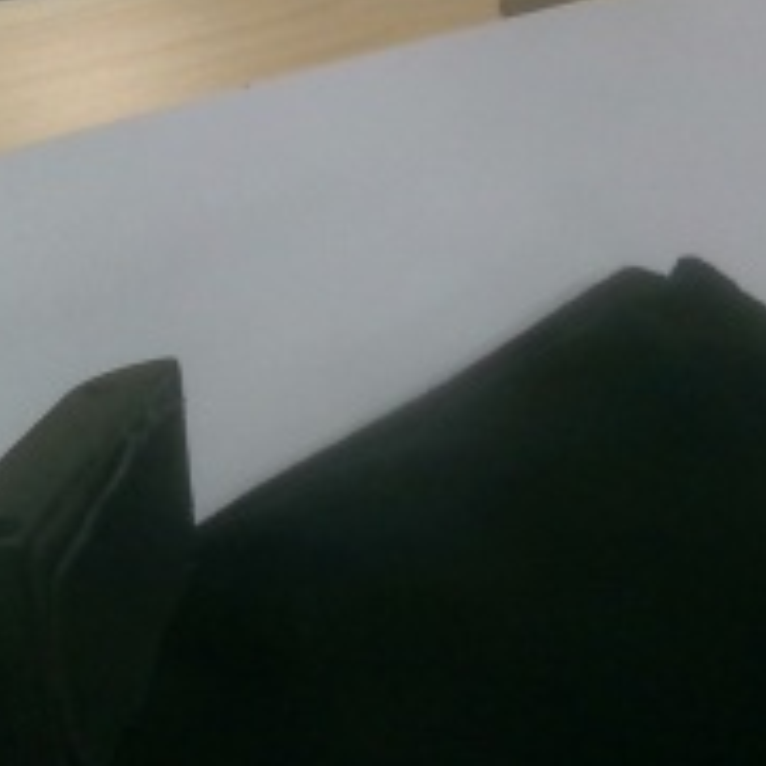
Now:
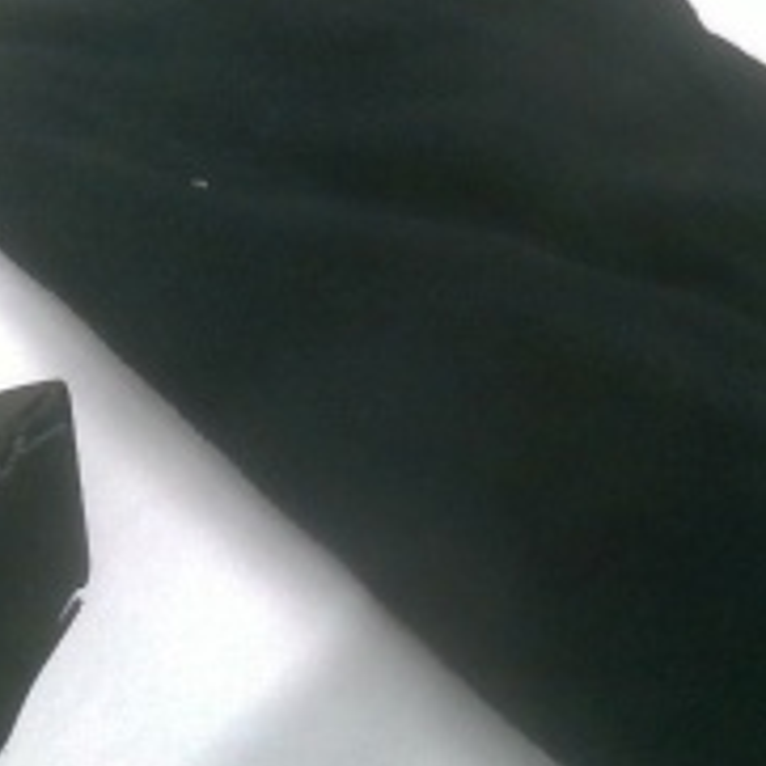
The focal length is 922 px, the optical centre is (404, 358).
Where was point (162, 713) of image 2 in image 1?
out of view
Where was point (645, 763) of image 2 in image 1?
out of view
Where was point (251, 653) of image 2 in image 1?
out of view
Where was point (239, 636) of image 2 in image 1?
out of view
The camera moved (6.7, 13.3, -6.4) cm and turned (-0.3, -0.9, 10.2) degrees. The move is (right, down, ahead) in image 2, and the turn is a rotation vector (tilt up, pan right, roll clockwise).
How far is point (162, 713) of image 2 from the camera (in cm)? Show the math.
Same point in image 1: out of view, so can't triangulate
Depth by eye ≈ 13.9 cm
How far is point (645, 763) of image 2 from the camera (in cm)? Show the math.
Same point in image 1: out of view, so can't triangulate
Depth by eye ≈ 12.1 cm
